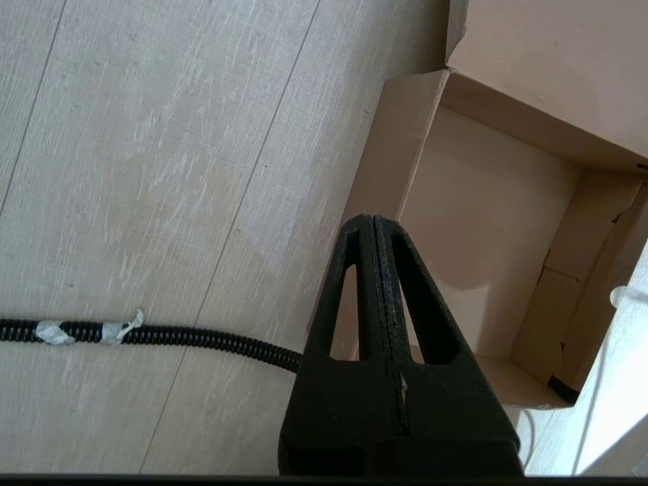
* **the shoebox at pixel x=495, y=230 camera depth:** 57 centimeters
